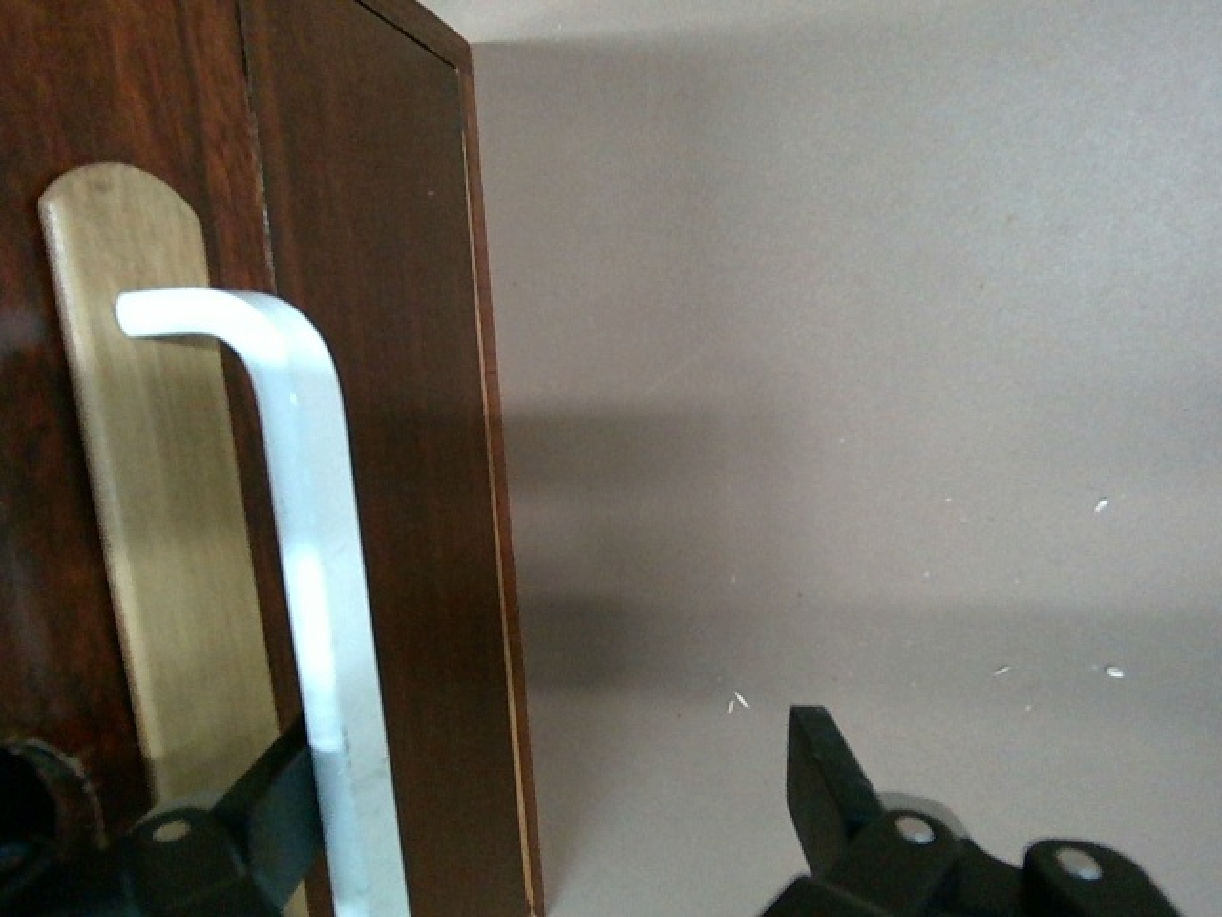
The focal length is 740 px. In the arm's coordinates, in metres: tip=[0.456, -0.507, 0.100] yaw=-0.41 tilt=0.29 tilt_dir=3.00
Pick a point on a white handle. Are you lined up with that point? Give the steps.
White handle: pixel (287, 358)
Going straight down, the gripper lands at: (671, 589)
Offset right in the image ~ -0.031 m
Offset up in the image ~ 0.087 m
Image right, in the arm's axes = (cos(yaw), sin(yaw)) = (cos(-0.41), sin(-0.41)) = (0.917, -0.399)
Image up, in the arm's axes = (-sin(yaw), cos(yaw)) = (0.399, 0.917)
Move = offset right * image right + offset up * image up = -0.031 * (0.917, -0.399) + 0.087 * (0.399, 0.917) = (0.006, 0.092) m
Goal = tip + move = (0.456, -0.507) + (0.006, 0.092) = (0.462, -0.415) m
Distance to move = sqrt(0.006**2 + 0.092**2) = 0.092 m
Lined up (within 0.02 m)? 0.092 >= 0.02, so no
